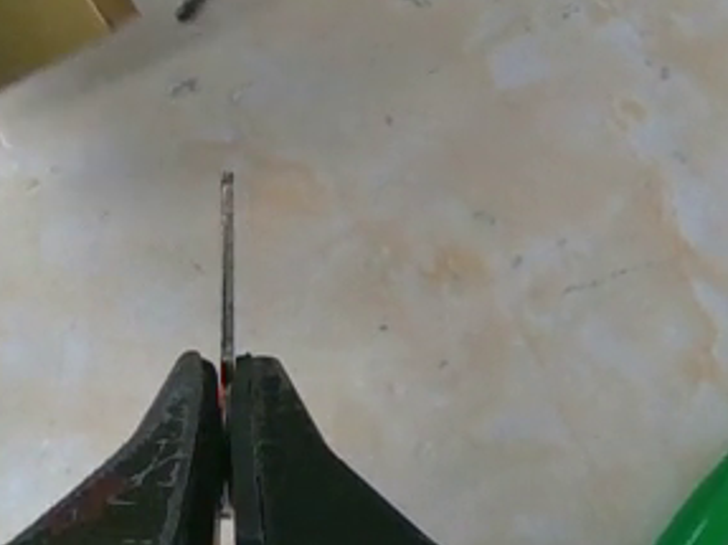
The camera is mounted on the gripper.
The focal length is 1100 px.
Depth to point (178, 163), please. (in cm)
28 cm
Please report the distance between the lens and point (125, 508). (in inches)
4 in
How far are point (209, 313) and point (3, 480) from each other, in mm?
66 mm
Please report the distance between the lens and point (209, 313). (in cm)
27 cm
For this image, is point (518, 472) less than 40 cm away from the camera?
Yes
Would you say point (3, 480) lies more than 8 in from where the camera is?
Yes
